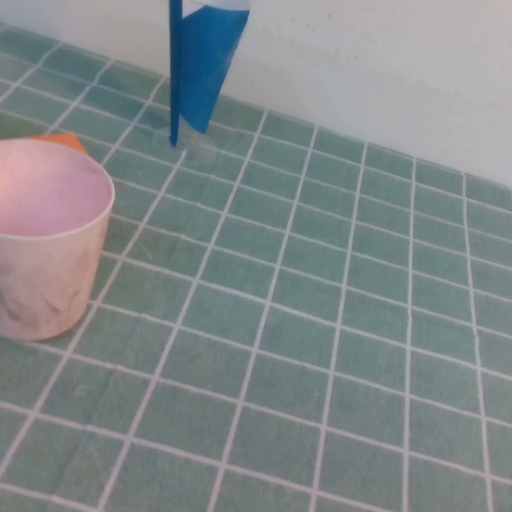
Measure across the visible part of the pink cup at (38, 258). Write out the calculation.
Physical size ≈ 10.8 cm
Edges: (38, 141), (38, 339)
Size in the image = 339 - 141 = 198 px
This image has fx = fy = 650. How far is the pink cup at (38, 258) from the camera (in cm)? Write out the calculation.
Depth = focal length * physical size / size in the image = 650 * 10.8 / 198 = 35.5 cm
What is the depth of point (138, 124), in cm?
54.6
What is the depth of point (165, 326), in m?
0.401
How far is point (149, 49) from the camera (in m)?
0.603
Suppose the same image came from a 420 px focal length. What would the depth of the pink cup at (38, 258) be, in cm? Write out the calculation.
Depth = focal length * physical size / size in the image = 420 * 10.8 / 198 = 22.9 cm
